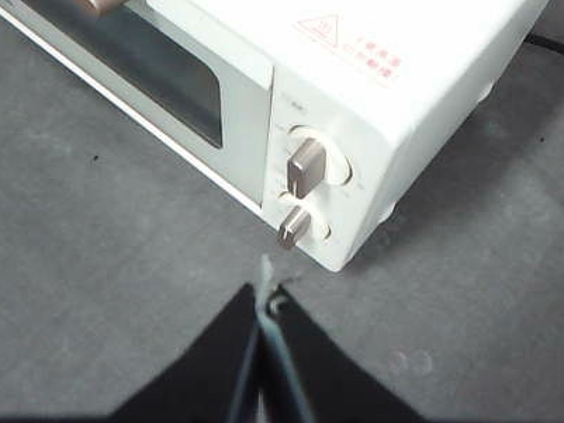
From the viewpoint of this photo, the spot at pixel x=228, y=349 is 9.9cm away.
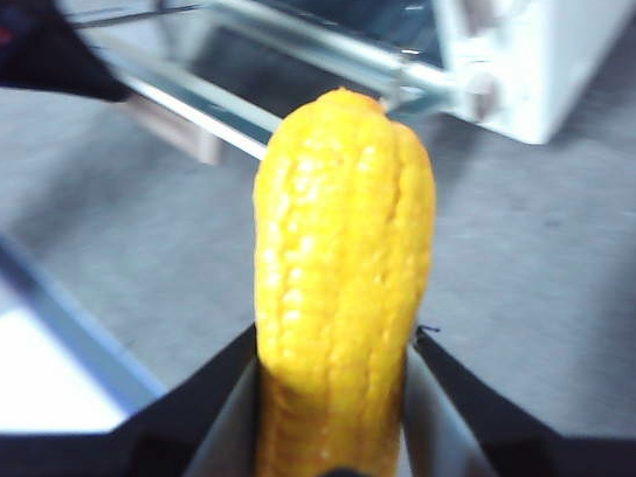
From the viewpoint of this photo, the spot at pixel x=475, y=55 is 30.1cm away.
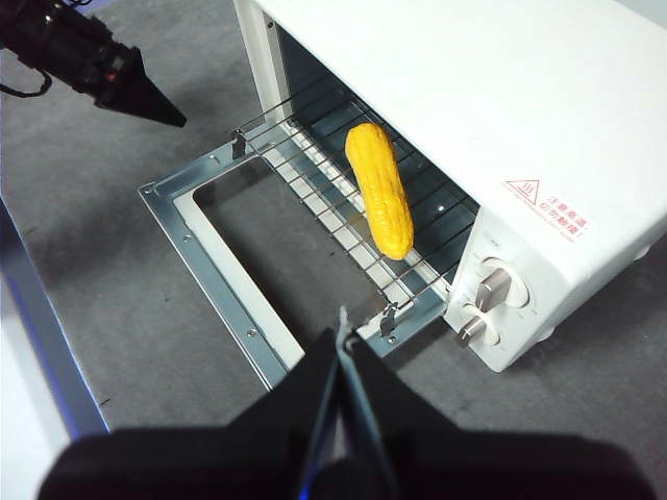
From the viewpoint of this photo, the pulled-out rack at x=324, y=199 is 51.1cm away.
